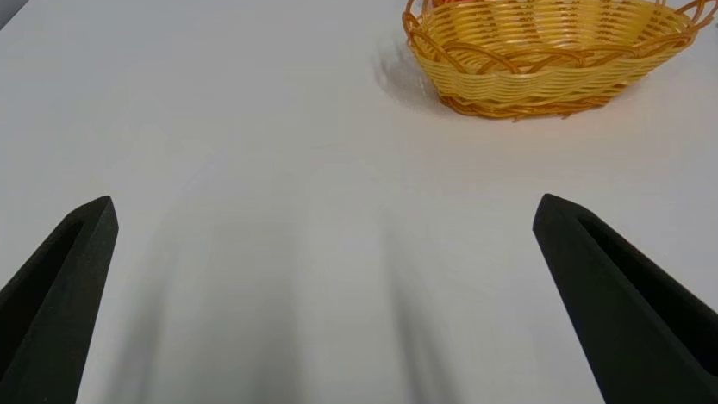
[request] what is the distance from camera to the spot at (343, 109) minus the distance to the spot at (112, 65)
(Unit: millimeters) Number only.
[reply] -53
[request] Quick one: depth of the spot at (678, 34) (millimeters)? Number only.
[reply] 336
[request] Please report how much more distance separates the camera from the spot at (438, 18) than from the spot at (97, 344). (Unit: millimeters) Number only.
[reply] 177
